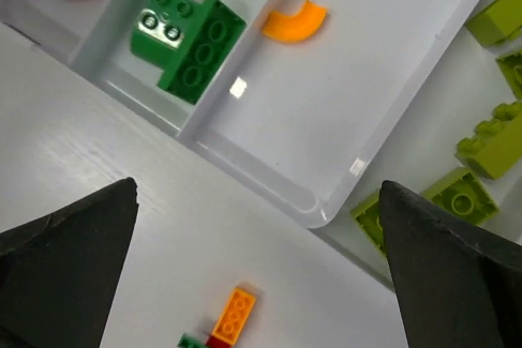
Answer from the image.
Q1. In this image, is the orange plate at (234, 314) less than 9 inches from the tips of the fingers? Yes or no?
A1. yes

